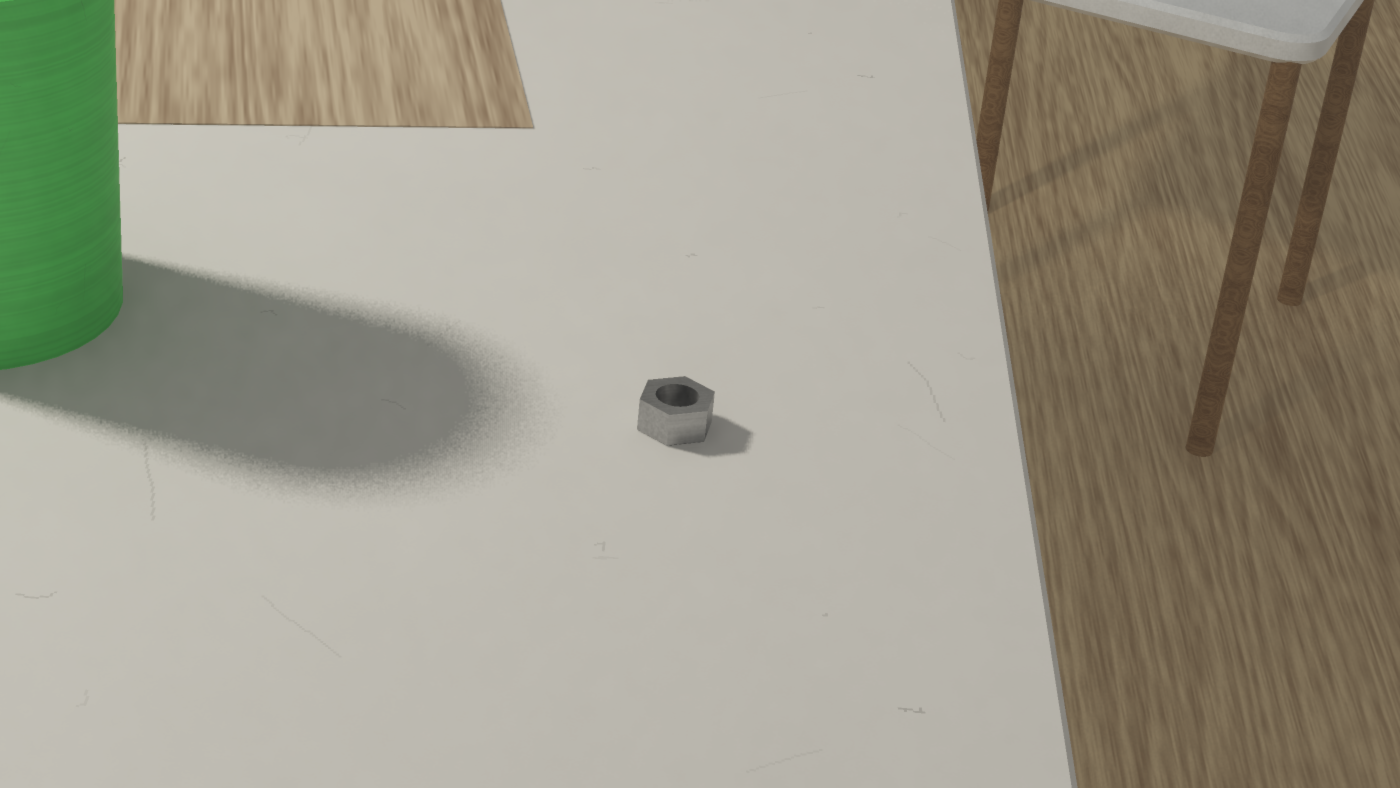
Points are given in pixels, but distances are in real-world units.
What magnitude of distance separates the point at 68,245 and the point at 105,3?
0.07 metres

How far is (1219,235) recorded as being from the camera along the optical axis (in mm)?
3011

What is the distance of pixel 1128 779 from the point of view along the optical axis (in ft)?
6.93

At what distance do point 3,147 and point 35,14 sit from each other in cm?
3.8

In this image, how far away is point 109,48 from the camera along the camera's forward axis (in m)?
0.69

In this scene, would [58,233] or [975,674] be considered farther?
[58,233]

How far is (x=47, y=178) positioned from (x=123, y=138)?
0.505ft

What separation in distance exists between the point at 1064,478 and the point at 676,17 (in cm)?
160.3

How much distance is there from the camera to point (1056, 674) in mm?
628

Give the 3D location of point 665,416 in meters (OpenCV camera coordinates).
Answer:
(-0.009, 0.006, 0.697)

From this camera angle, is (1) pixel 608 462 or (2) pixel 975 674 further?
(1) pixel 608 462

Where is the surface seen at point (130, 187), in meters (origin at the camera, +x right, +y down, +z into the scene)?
(-0.181, -0.066, 0.805)

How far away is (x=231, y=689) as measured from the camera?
0.59m

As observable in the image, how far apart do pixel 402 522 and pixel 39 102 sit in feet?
0.49

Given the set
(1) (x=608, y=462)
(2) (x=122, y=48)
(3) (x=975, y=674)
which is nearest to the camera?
(3) (x=975, y=674)

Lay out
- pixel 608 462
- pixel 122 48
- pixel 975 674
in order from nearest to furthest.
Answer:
pixel 975 674 < pixel 608 462 < pixel 122 48

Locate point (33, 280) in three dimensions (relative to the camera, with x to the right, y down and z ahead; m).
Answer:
(-0.183, -0.031, 0.696)

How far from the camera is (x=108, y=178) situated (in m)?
0.71

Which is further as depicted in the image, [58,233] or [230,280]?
[230,280]

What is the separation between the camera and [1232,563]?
94.72 inches

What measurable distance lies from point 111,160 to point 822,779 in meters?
0.28

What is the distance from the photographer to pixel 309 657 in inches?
23.83

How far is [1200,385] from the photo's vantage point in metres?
2.54
